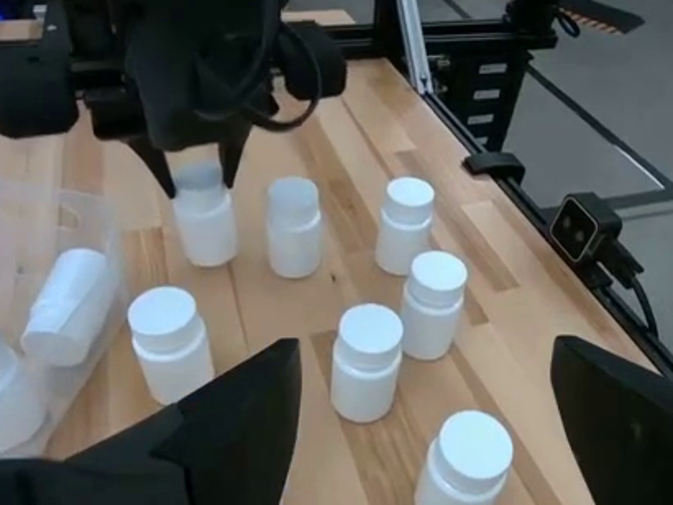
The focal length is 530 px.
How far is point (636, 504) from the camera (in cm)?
7.8
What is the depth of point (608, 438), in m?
0.085
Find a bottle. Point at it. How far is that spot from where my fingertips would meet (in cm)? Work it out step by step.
Where the fingertips would meet: pixel (433, 362), depth ≈ 11.0 cm
Bottle: pixel (470, 450), depth ≈ 24.9 cm
Ahead = object depth − fingertip depth = 24.9 − 11.0 = 13.9 cm
Right of the fingertips ≈ 3.0 cm
Down from the fingertips ≈ 6.6 cm
Straight-line distance = √(ahead² + right² + down²) = √(13.9² + 3.0² + 6.6²) = 15.7 cm
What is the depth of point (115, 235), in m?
0.330
